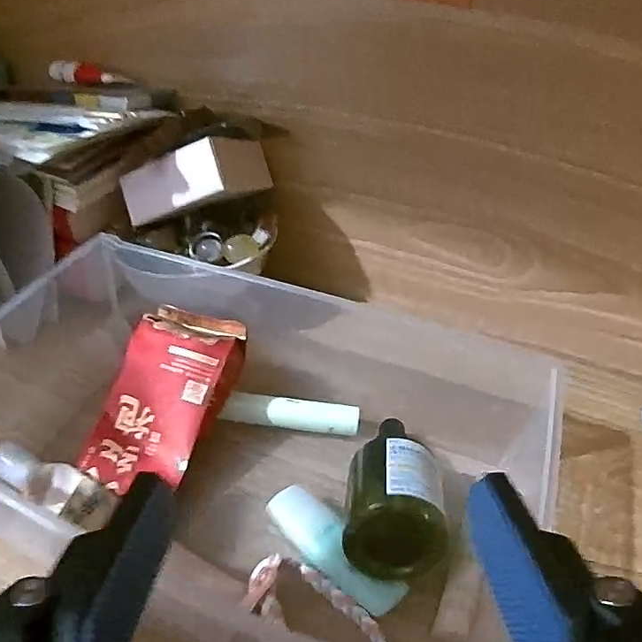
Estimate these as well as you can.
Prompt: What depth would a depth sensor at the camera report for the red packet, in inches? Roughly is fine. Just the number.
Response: 10

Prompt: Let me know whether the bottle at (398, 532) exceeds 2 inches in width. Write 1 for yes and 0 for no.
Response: 0

